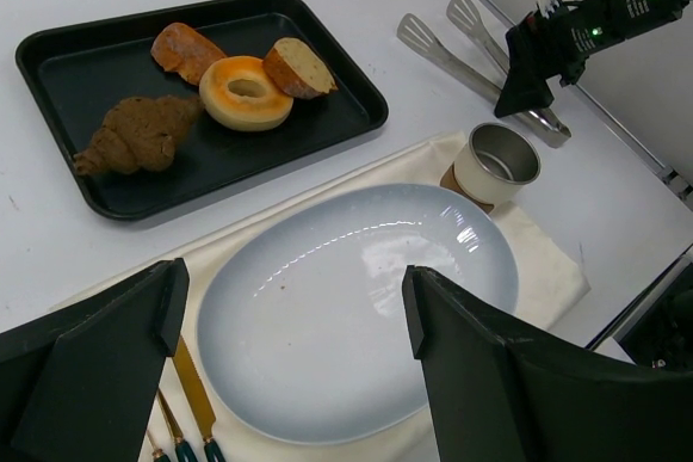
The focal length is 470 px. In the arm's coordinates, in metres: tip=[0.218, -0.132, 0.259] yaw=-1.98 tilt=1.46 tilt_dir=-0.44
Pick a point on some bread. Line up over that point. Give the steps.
Bread: at (294, 66)
Spot straight below the gripper: (222, 409)
Offset right in the image ≈ 0.031 m
Offset up in the image ≈ 0.315 m
Image right, in the arm's axes = (cos(yaw), sin(yaw)) = (cos(-1.98), sin(-1.98)) = (-0.398, -0.917)
Image up, in the arm's axes = (-sin(yaw), cos(yaw)) = (0.917, -0.398)
Move = offset right × image right + offset up × image up = 0.031 × (-0.398, -0.917) + 0.315 × (0.917, -0.398) = (0.277, -0.154) m
New position = tip + move = (0.218, -0.132) + (0.277, -0.154) = (0.495, -0.286) m
Length of the move = √(0.277² + (-0.154)²) = 0.317 m
Lined up before moving (within 0.02 m)? 0.317 ≥ 0.02, so no
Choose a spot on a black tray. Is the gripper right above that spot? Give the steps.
Black tray: at (81, 68)
Spot straight below the gripper: (222, 409)
Offset right in the image ≈ -0.179 m
Offset up in the image ≈ 0.324 m
Image right, in the arm's axes = (cos(yaw), sin(yaw)) = (cos(-1.98), sin(-1.98)) = (-0.398, -0.917)
Image up, in the arm's axes = (-sin(yaw), cos(yaw)) = (0.917, -0.398)
Move = offset right × image right + offset up × image up = -0.179 × (-0.398, -0.917) + 0.324 × (0.917, -0.398) = (0.368, 0.035) m
New position = tip + move = (0.218, -0.132) + (0.368, 0.035) = (0.586, -0.097) m
Length of the move = √(0.368² + 0.035²) = 0.370 m
Lined up (within 0.02 m)? 0.370 ≥ 0.02, so no
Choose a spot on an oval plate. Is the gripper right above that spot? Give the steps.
Oval plate: at (304, 338)
Spot straight below the gripper: (222, 409)
Offset right in the image ≈ 0.063 m
Offset up in the image ≈ 0.063 m
Image right, in the arm's axes = (cos(yaw), sin(yaw)) = (cos(-1.98), sin(-1.98)) = (-0.398, -0.917)
Image up, in the arm's axes = (-sin(yaw), cos(yaw)) = (0.917, -0.398)
Move = offset right × image right + offset up × image up = 0.063 × (-0.398, -0.917) + 0.063 × (0.917, -0.398) = (0.033, -0.083) m
New position = tip + move = (0.218, -0.132) + (0.033, -0.083) = (0.251, -0.215) m
Length of the move = √(0.033² + (-0.083)²) = 0.089 m
Lined up (within 0.02 m)? 0.089 ≥ 0.02, so no
